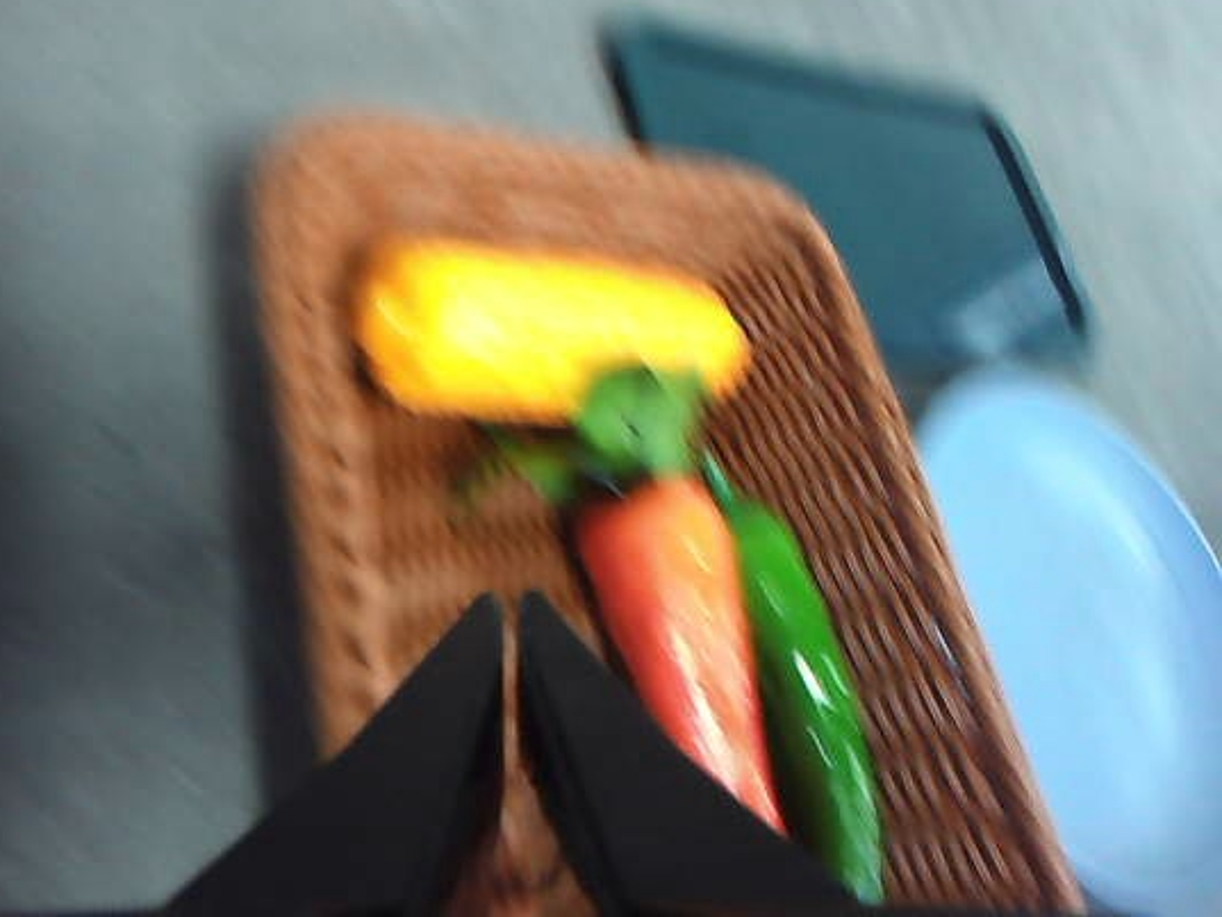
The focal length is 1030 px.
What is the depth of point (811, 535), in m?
0.325
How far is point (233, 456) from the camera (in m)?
0.279
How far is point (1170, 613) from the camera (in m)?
0.461
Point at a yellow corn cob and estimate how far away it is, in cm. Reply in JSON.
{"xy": [476, 331], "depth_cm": 26.2}
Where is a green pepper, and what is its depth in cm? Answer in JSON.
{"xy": [820, 745], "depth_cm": 28.0}
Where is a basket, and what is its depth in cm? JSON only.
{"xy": [815, 438], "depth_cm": 33.2}
